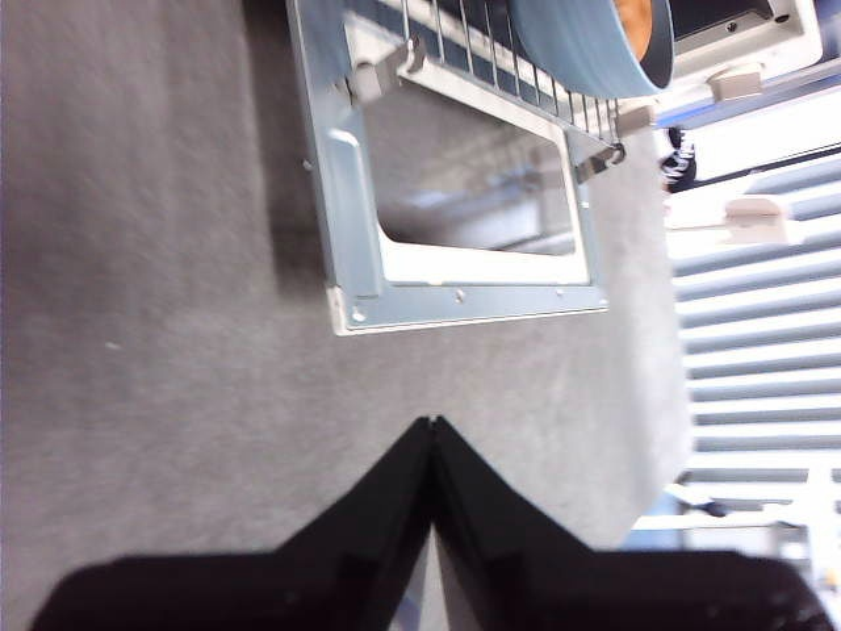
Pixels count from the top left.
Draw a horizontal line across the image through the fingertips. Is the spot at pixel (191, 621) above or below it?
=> Below.
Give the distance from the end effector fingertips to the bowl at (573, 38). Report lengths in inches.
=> 9.6 in.
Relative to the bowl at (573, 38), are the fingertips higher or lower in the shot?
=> Lower.
